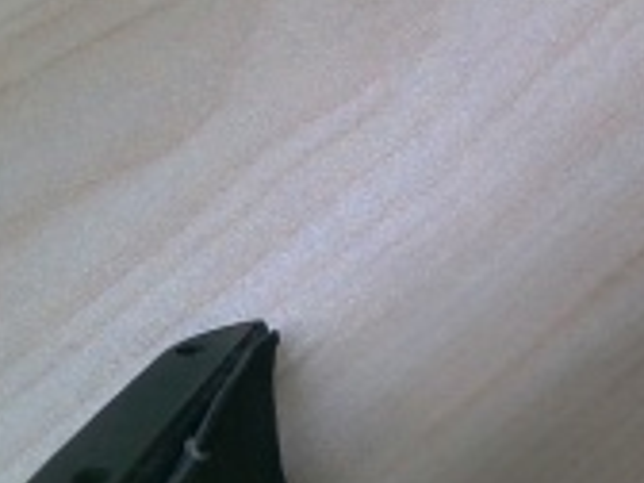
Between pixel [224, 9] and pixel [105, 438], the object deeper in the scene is pixel [224, 9].
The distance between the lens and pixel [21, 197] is 114 mm.
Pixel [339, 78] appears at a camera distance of 115 mm.
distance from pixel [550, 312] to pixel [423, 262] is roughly 18 mm
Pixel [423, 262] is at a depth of 109 mm.
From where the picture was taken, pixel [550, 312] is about 107 mm away.
